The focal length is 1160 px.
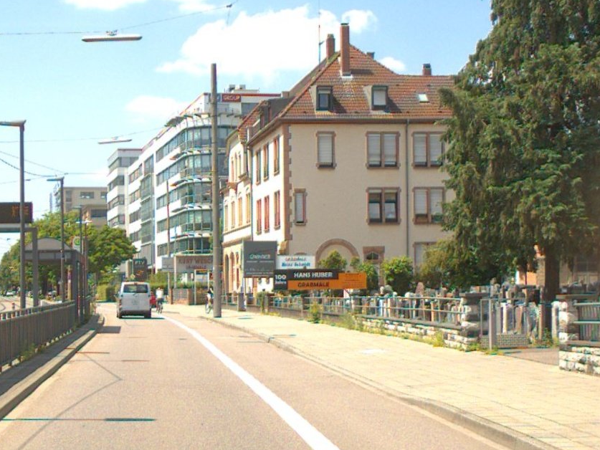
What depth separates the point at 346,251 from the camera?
73.1 meters

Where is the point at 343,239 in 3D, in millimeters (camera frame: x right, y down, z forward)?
(2649, 905, 73046)

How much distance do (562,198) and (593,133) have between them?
7.60ft

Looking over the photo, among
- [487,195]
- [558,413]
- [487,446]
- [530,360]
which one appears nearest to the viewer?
[487,446]

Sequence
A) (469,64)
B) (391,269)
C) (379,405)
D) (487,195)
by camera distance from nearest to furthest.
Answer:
(379,405), (487,195), (469,64), (391,269)

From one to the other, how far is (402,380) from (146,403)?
5.70 m

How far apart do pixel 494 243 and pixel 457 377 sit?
45.2ft

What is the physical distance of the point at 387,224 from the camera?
73.9 m

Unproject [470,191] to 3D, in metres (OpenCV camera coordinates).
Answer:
(4.68, -0.86, 32.61)

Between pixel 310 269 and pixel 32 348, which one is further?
pixel 310 269

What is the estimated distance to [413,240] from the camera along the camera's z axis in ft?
243

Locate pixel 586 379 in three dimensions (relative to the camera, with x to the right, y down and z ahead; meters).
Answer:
(4.31, 2.24, 17.95)

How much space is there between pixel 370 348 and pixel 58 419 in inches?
664

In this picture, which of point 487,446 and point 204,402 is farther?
point 204,402

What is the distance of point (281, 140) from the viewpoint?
73.0m

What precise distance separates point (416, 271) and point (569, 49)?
40834mm

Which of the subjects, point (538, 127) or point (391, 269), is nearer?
point (538, 127)

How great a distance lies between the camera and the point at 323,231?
72.9m

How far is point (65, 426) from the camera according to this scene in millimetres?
12342

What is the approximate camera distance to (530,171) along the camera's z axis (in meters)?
33.0

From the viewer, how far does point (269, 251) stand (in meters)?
72.3

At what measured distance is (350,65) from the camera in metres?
78.7

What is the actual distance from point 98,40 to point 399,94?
45444 mm
